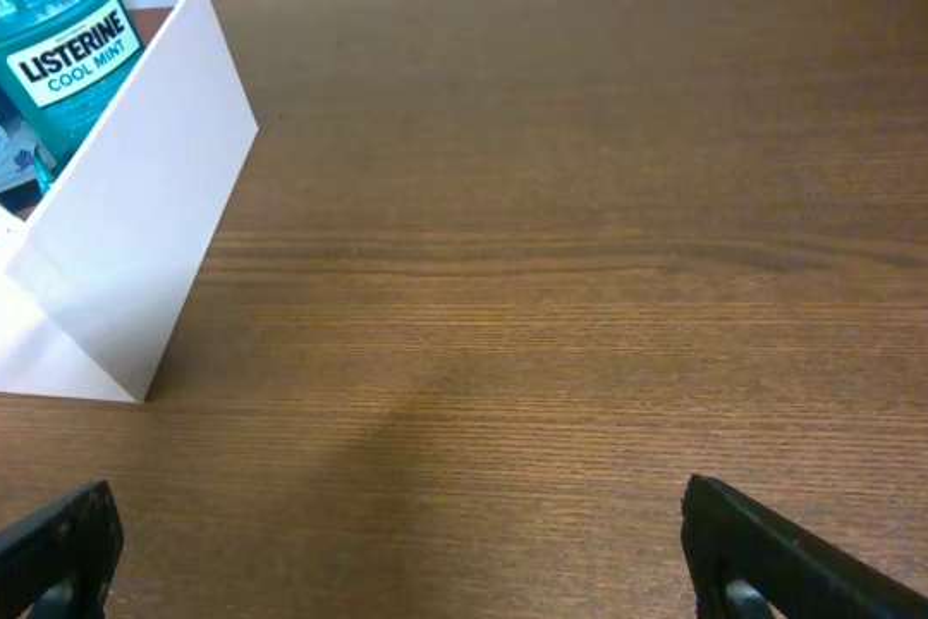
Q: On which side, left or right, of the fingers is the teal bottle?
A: Left.
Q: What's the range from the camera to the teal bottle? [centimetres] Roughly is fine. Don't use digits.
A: Twenty-four centimetres.
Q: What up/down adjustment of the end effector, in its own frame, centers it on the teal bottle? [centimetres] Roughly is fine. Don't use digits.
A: Seven centimetres up.
